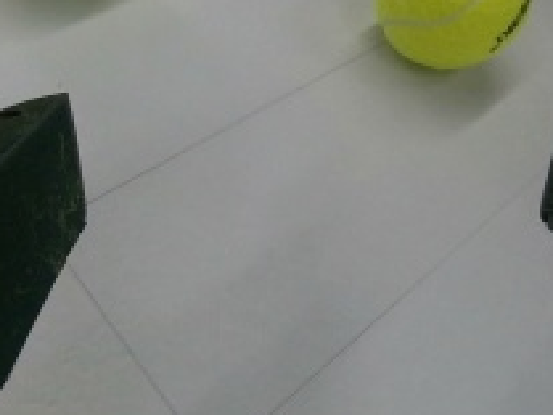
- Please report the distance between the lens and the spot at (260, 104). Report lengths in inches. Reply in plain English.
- The spot at (260, 104) has a depth from the camera of 8.9 inches.
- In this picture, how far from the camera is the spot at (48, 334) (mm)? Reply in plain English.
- The range from the camera to the spot at (48, 334) is 161 millimetres.
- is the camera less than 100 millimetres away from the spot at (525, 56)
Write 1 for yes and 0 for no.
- 0
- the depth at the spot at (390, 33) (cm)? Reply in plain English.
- The distance from the camera to the spot at (390, 33) is 23.9 centimetres.
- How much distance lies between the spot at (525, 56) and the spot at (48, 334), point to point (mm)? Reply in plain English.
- distance from the spot at (525, 56) to the spot at (48, 334) is roughly 240 millimetres
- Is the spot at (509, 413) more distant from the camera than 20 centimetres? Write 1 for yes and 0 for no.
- 0
